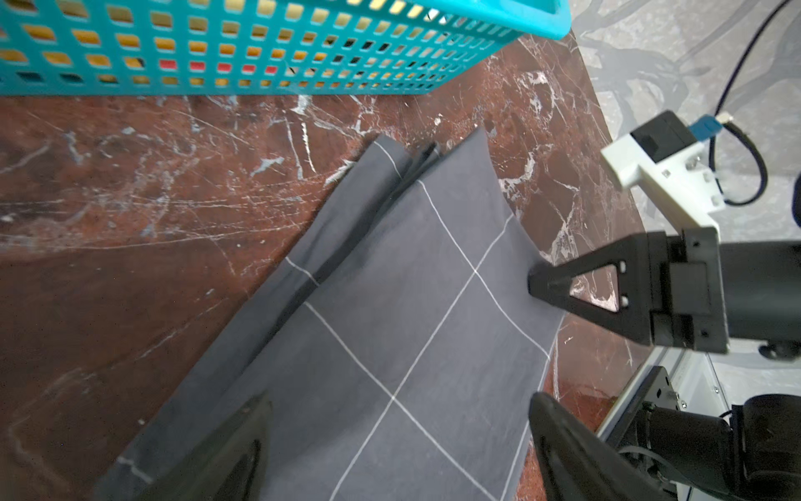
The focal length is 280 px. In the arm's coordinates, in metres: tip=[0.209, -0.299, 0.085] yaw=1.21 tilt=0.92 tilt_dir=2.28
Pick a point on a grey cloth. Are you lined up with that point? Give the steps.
Grey cloth: pixel (399, 368)
Where the gripper would land, going straight down: (332, 383)
Error right in the image ~ 0.041 m
Error up in the image ~ 0.005 m
Image right, in the arm's axes = (cos(yaw), sin(yaw)) = (cos(1.21), sin(1.21)) = (0.353, 0.936)
Image up, in the arm's axes = (-sin(yaw), cos(yaw)) = (-0.936, 0.353)
Move = error right * image right + error up * image up = 0.041 * (0.353, 0.936) + 0.005 * (-0.936, 0.353) = (0.010, 0.040) m
New position = tip + move = (0.209, -0.299) + (0.010, 0.040) = (0.219, -0.259) m
Distance to move = sqrt(0.010**2 + 0.040**2) = 0.041 m
Lined up (within 0.02 m)? 0.041 >= 0.02, so no
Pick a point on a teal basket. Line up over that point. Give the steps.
Teal basket: pixel (90, 47)
Where the gripper would land, going straight down: (332, 383)
Error right in the image ~ -0.108 m
Error up in the image ~ 0.114 m
Image right, in the arm's axes = (cos(yaw), sin(yaw)) = (cos(1.21), sin(1.21)) = (0.353, 0.936)
Image up, in the arm's axes = (-sin(yaw), cos(yaw)) = (-0.936, 0.353)
Move = error right * image right + error up * image up = -0.108 * (0.353, 0.936) + 0.114 * (-0.936, 0.353) = (-0.145, -0.061) m
New position = tip + move = (0.209, -0.299) + (-0.145, -0.061) = (0.064, -0.360) m
Distance to move = sqrt((-0.145)**2 + (-0.061)**2) = 0.157 m
Already lined up (within 0.02 m)? 0.157 >= 0.02, so no
